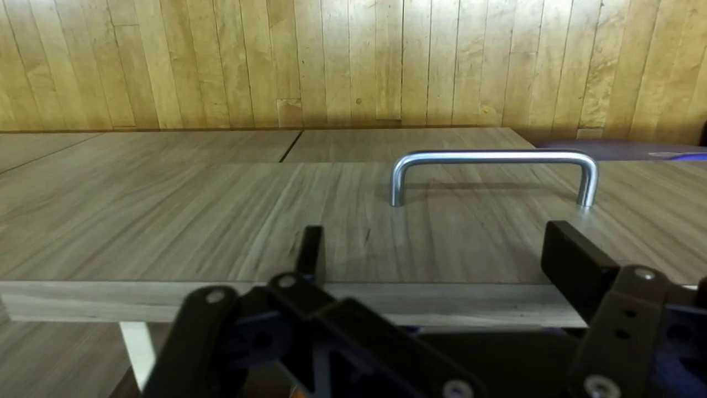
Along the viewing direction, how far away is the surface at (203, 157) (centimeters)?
The distance between the lens and the surface at (203, 157) is 67.2 cm.
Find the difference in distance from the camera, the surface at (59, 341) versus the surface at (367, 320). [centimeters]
The camera's distance to the surface at (59, 341) is greater than its distance to the surface at (367, 320) by 19.3 cm.
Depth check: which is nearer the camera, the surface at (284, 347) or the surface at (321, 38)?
Looking at the surface at (284, 347) and the surface at (321, 38), what sits nearer the lens is the surface at (284, 347).
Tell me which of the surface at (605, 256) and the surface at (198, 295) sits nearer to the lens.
Checking the surface at (605, 256) against the surface at (198, 295), the one with less depth is the surface at (198, 295).
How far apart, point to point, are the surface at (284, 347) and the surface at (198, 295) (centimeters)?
Straight-line distance, the surface at (284, 347) to the surface at (198, 295): 3.0 cm.
